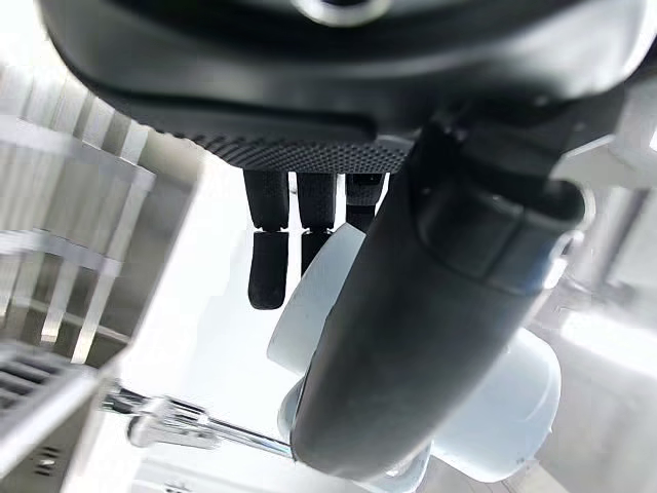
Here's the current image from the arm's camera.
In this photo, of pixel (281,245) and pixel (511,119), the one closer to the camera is pixel (511,119).
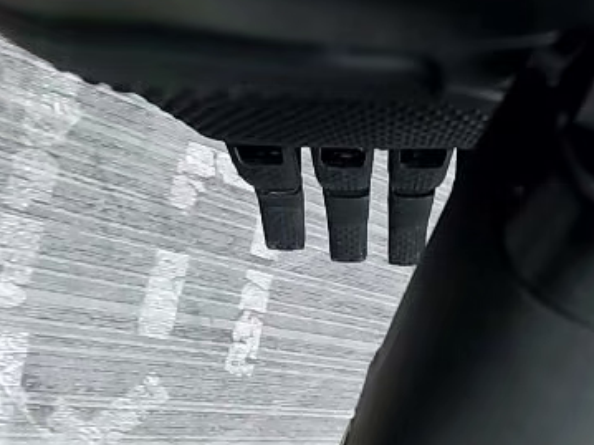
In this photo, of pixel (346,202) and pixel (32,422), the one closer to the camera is pixel (346,202).
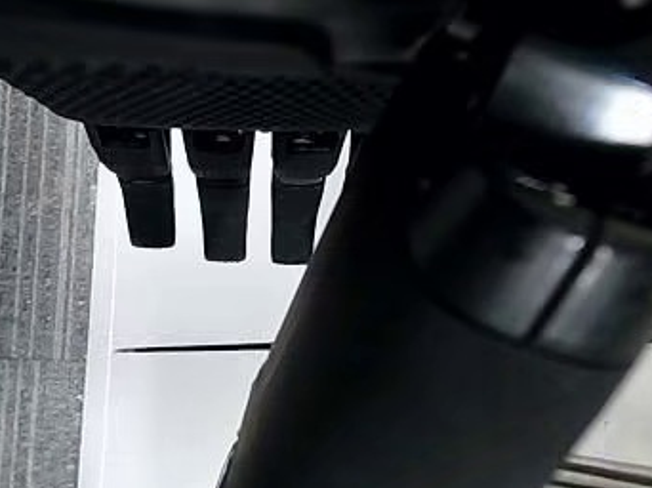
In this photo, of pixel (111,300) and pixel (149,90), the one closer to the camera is pixel (149,90).
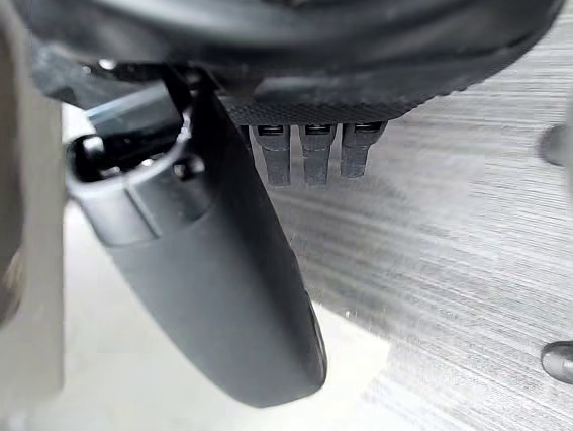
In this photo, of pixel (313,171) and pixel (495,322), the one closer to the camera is pixel (313,171).
